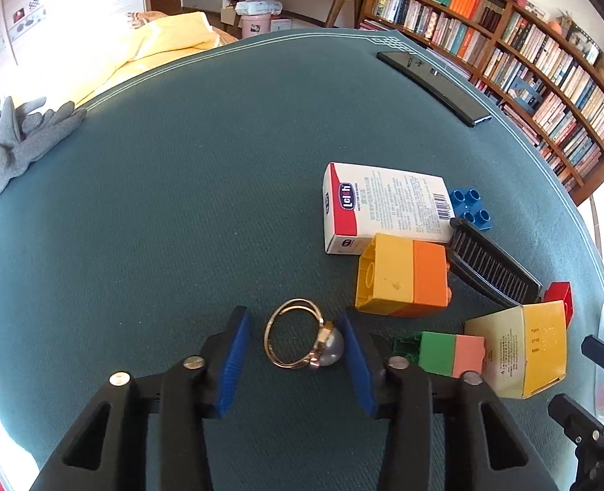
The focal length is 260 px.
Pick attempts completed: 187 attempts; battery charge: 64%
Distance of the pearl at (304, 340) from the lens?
12.1 cm
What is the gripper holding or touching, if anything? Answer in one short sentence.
The gripper doesn't seem to be holding anything, though a ring with a pearl-like bead sits between its jaws.
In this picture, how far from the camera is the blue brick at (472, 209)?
14.3 cm
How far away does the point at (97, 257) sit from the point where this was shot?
12.5 cm
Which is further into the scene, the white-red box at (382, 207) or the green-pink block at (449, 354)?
the white-red box
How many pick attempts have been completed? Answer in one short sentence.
187 pick attempts have been completed.
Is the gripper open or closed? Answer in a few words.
It is open.
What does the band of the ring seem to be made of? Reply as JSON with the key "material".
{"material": "gold-coloured metal"}
